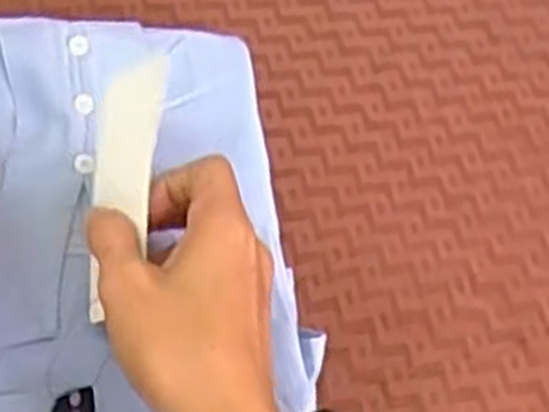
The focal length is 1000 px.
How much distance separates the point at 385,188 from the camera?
565 mm

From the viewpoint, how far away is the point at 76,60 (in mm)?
514

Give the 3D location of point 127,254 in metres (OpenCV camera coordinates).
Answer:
(-0.058, 0.019, 0.392)

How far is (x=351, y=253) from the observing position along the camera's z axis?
54.1 centimetres

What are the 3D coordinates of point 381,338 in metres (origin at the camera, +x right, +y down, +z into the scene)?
(0.053, 0.067, 0.518)

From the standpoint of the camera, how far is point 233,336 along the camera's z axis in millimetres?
375

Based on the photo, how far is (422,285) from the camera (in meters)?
0.539

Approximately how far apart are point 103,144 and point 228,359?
14.5 centimetres

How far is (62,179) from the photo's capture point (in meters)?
0.481

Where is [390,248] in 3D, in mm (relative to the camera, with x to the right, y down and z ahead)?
(59, 23, 546)

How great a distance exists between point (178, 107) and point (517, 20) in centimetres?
23.9

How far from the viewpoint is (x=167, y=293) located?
380 mm

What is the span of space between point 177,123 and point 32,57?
0.082 metres

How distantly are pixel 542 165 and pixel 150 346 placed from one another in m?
0.305

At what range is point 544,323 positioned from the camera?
21.24 inches

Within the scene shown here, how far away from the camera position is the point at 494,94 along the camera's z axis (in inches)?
24.19
